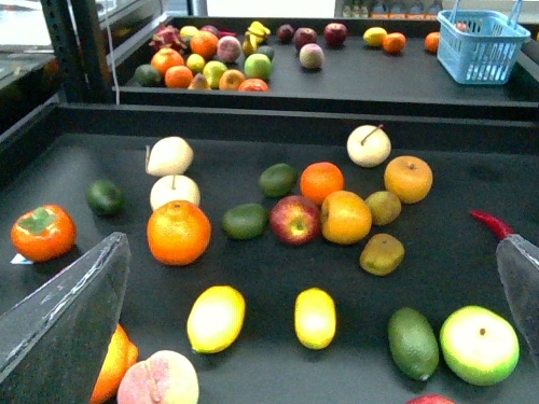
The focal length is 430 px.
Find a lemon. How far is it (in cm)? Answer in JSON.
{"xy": [216, 318], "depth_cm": 52.9}
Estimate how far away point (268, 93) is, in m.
1.127
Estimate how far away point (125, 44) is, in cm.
147.9
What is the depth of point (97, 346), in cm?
8.6
